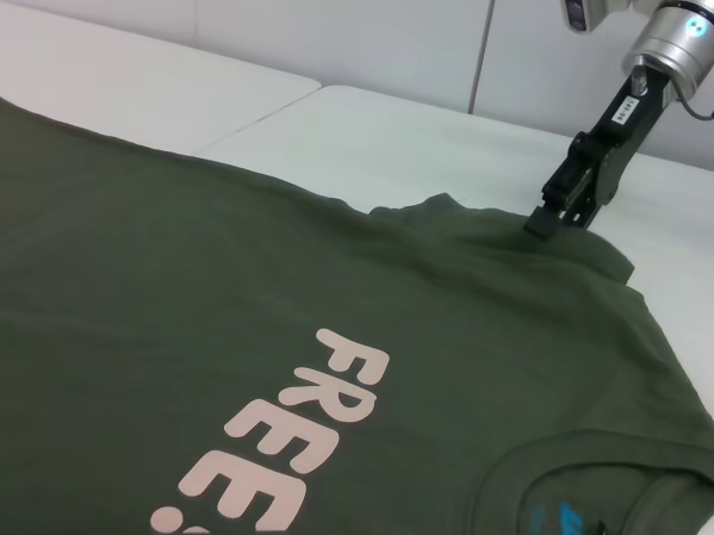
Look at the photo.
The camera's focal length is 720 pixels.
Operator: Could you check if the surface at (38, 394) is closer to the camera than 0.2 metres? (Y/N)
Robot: N.
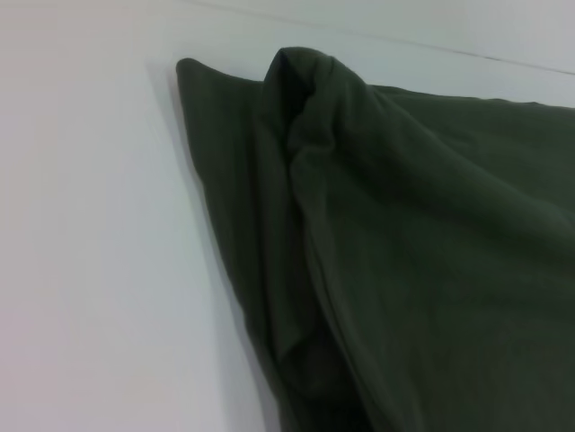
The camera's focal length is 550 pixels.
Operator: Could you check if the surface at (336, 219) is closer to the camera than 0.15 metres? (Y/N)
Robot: N.
